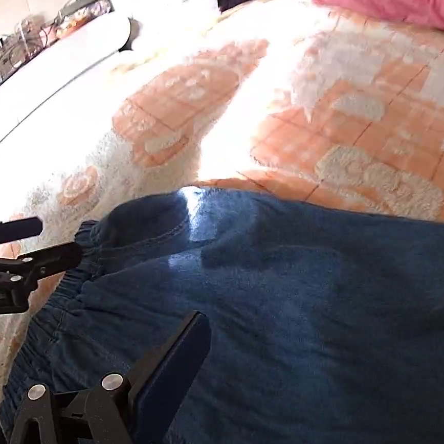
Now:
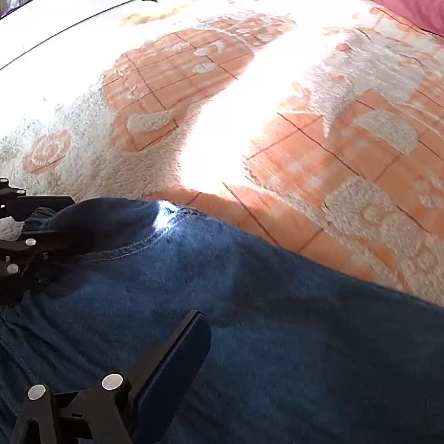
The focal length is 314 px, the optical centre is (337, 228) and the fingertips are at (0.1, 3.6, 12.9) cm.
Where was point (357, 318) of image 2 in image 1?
[354, 236]
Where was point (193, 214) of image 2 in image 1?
[215, 190]
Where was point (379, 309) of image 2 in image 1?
[371, 231]
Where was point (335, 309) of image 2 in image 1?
[337, 236]
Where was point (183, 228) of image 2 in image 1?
[211, 201]
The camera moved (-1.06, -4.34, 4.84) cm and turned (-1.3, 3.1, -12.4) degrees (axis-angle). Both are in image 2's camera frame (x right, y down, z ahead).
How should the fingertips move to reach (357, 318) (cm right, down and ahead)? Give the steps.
In image 1: (354, 236)
Lens distortion: small
Without the rotation = (354, 236) rotated by (1.3, -3.1, 12.4) degrees = (336, 231)
Parallax in y = 231 - 318 = -87 px
Pixels from centre = 231 - 228 = 3 px
Depth = (focal length * move down - pixels from centre * move ahead) / parallax = (314 * (-4.34) - 3 * 4.84) / (-87) = (-1362.76 - 14.52) / (-87) = -1377.28 / (-87) = 15.8 cm
Right of the camera = (x - centre x) * depth / focal length = (357 - 337) * 15.8 / 314 = 1.0 cm
Down from the camera = (y - centre y) * depth / focal length = (318 - 228) * 15.8 / 314 = 4.5 cm
Offset = (right, down, depth) - fingertips = (1.0, 4.5, 15.8) - (0.1, 3.6, 12.9) = (0.9, 0.9, 2.9) cm
Between the fingers? no
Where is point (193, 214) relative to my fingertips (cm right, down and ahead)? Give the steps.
In image 1: (215, 190)
Lens distortion: large, but it has little effect on this depth
Without the rotation = (215, 190) rotated by (1.3, -3.1, 12.4) degrees = (207, 154)
Parallax in y = 154 - 214 = -60 px
Pixels from centre = 154 - 228 = -74 px
Depth = (focal length * move down - pixels from centre * move ahead) / parallax = (314 * (-4.34) - (-74) * 4.84) / (-60) = (-1362.76 - (-358.16)) / (-60) = -1004.6 / (-60) = 16.7 cm
Right of the camera ≈ -8.3 cm
Down from the camera ≈ -0.8 cm
Offset = (right, down, depth) - fingertips = (-8.3, -0.8, 16.7) - (0.1, 3.6, 12.9) = (-8.4, -4.4, 3.8) cm
Between the fingers? no
